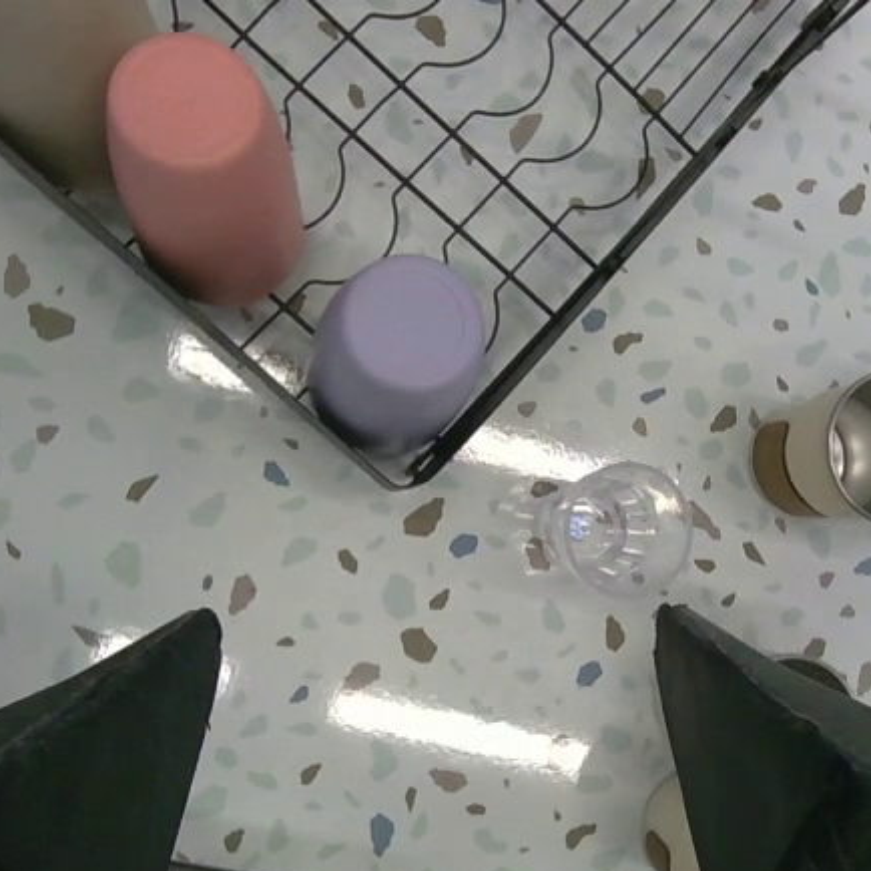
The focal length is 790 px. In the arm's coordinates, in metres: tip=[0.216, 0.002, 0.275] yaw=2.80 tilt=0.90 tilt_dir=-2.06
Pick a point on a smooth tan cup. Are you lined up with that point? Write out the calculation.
Smooth tan cup: at (49, 71)
Going straight down, the gripper lands at: (363, 558)
Error right in the picture ≈ -0.123 m
Error up in the picture ≈ 0.180 m
Picture right, in the arm's axes = (cos(yaw), sin(yaw)) = (cos(2.80), sin(2.80)) = (-0.942, 0.335)
Picture up, in the arm's axes = (-sin(yaw), cos(yaw)) = (-0.335, -0.942)
Move = error right × picture right + error up × picture up = -0.123 × (-0.942, 0.335) + 0.180 × (-0.335, -0.942) = (0.056, -0.211) m
Goal = tip + move = (0.216, 0.002) + (0.056, -0.211) = (0.272, -0.209) m
Length of the move = √(0.056² + (-0.211)²) = 0.218 m
Lined up (within 0.02 m)? 0.218 ≥ 0.02, so no
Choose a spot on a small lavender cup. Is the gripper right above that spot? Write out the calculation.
Small lavender cup: at (400, 352)
Going straight down, the gripper lands at: (363, 558)
Error right in the picture ≈ 0.005 m
Error up in the picture ≈ 0.079 m
Picture right, in the arm's axes = (cos(yaw), sin(yaw)) = (cos(2.80), sin(2.80)) = (-0.942, 0.335)
Picture up, in the arm's axes = (-sin(yaw), cos(yaw)) = (-0.335, -0.942)
Move = error right × picture right + error up × picture up = 0.005 × (-0.942, 0.335) + 0.079 × (-0.335, -0.942) = (-0.031, -0.073) m
Goal = tip + move = (0.216, 0.002) + (-0.031, -0.073) = (0.185, -0.071) m
Length of the move = √((-0.031)² + (-0.073)²) = 0.079 m
Lined up (within 0.02 m)? 0.079 ≥ 0.02, so no
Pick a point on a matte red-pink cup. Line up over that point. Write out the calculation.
Matte red-pink cup: at (205, 165)
Going straight down, the gripper lands at: (363, 558)
Error right in the picture ≈ -0.064 m
Error up in the picture ≈ 0.142 m
Picture right, in the arm's axes = (cos(yaw), sin(yaw)) = (cos(2.80), sin(2.80)) = (-0.942, 0.335)
Picture up, in the arm's axes = (-sin(yaw), cos(yaw)) = (-0.335, -0.942)
Move = error right × picture right + error up × picture up = -0.064 × (-0.942, 0.335) + 0.142 × (-0.335, -0.942) = (0.013, -0.155) m
Goal = tip + move = (0.216, 0.002) + (0.013, -0.155) = (0.229, -0.153) m
Length of the move = √(0.013² + (-0.155)²) = 0.156 m
Lined up to begin with (within 0.02 m)? 0.156 ≥ 0.02, so no
